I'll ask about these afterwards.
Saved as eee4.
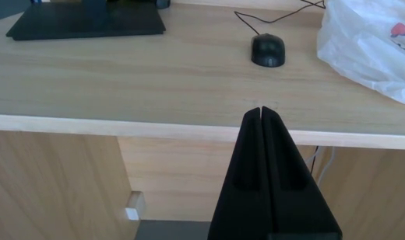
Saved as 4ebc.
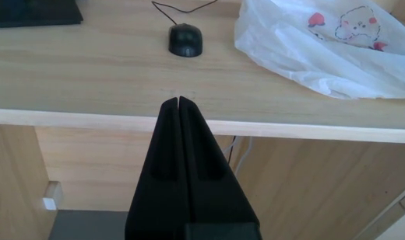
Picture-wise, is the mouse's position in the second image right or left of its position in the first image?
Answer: left
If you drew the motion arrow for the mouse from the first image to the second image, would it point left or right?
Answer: left
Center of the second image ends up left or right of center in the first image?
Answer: right
